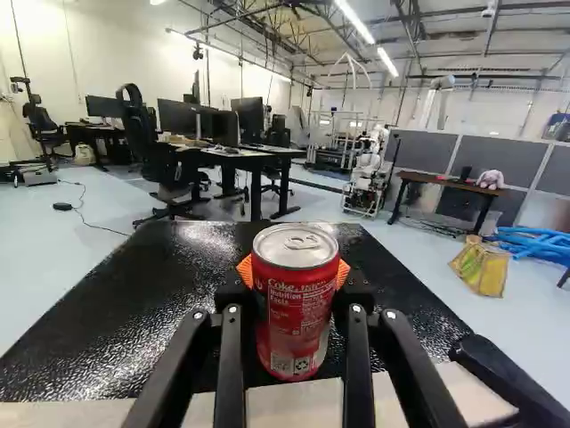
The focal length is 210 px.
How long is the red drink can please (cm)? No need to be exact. 12 cm
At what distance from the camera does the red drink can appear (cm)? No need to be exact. 13 cm
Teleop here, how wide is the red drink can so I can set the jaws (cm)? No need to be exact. 5 cm
